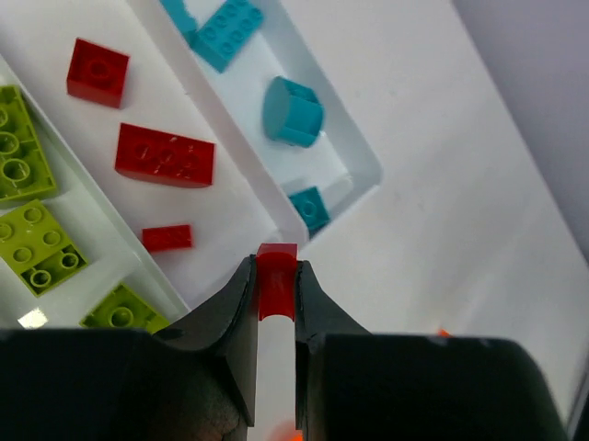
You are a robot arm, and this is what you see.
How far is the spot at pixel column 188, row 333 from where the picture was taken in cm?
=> 7.4
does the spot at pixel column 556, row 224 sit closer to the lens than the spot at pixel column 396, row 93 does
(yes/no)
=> no
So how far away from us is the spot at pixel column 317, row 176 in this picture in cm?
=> 33.3
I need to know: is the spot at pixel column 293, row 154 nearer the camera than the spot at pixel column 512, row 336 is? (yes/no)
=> yes
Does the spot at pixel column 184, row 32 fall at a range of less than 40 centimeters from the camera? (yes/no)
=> yes
